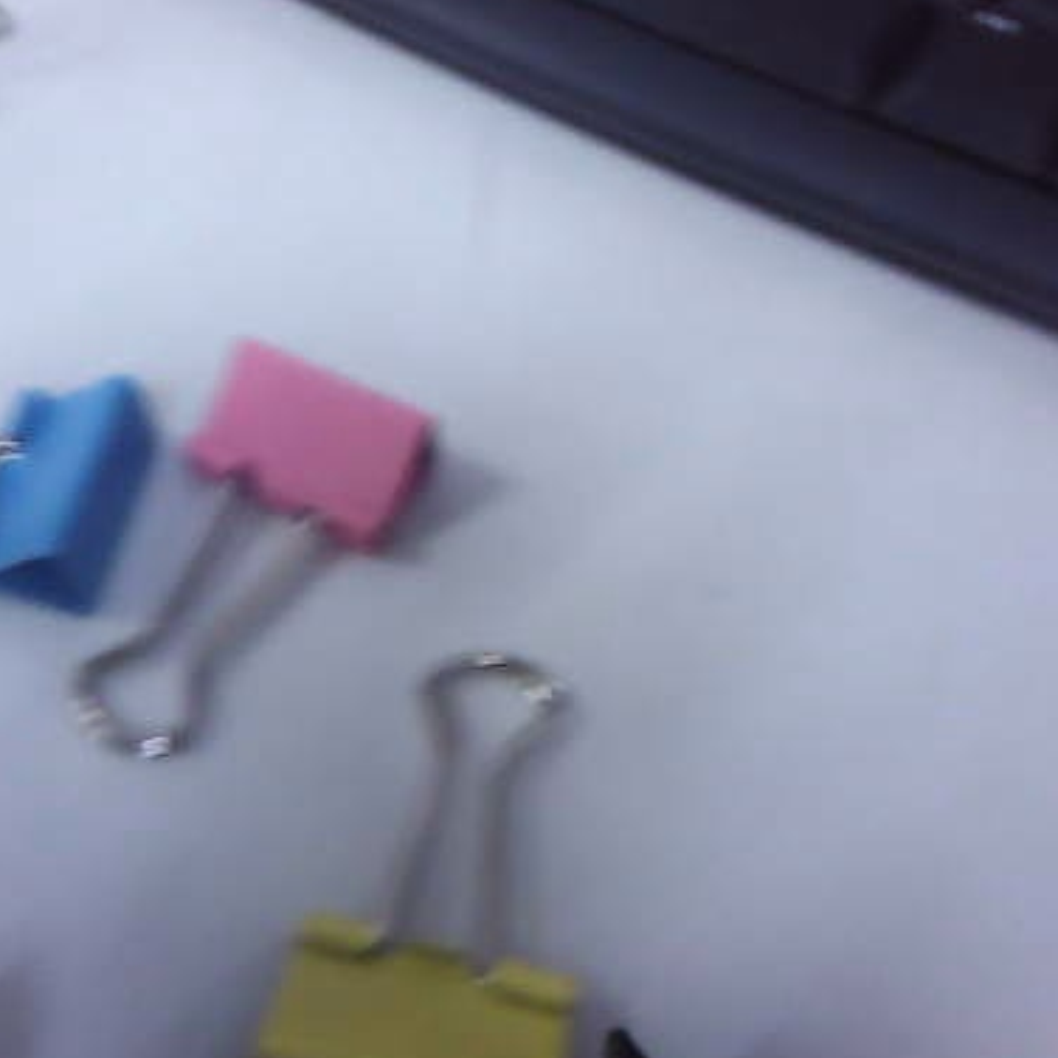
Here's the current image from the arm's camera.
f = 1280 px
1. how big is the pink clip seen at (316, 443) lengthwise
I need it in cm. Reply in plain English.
Tip to tip, the pink clip seen at (316, 443) measures about 2.6 cm.
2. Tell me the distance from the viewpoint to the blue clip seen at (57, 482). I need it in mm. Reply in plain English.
The camera is separated from the blue clip seen at (57, 482) by 138 mm.
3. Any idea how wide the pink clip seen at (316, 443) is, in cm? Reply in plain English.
From the image, the width of the pink clip seen at (316, 443) is estimated at 1.7 cm.
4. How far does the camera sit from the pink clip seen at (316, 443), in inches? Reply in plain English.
The pink clip seen at (316, 443) has a depth from the camera of 5.7 in.
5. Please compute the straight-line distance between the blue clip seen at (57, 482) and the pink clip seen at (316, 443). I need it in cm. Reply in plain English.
Going straight from the blue clip seen at (57, 482) to the pink clip seen at (316, 443) covers 2.9 cm.
